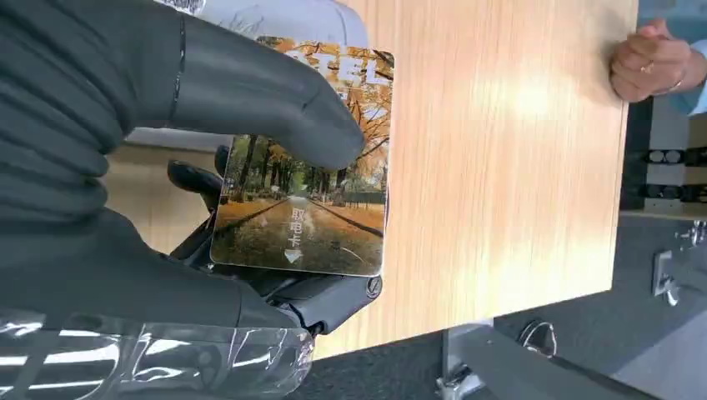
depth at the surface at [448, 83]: 0.267 m.
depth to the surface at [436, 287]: 0.278 m.
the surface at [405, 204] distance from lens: 0.250 m.
